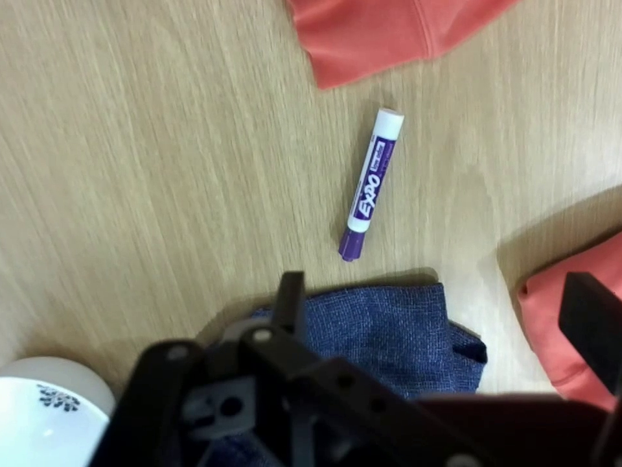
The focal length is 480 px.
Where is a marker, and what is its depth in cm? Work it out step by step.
Location: (369, 187)
Endpoints: (348, 261), (392, 110)
Apparent size = √((392 - 348)² + (261 - 110)²) = 157 px
Physical size ≈ 11.7 cm
Distance from the camera = focal length · physical size / apparent size = 480 · 11.7 / 157 = 35.8 cm
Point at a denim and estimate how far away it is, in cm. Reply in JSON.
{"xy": [381, 330], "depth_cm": 41.1}
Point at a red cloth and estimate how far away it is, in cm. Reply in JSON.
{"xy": [371, 39], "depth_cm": 30.2}
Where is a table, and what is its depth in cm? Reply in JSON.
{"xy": [138, 163], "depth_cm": 33.7}
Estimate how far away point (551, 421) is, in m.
0.089
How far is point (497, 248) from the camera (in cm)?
39.3
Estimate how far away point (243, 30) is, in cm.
30.5
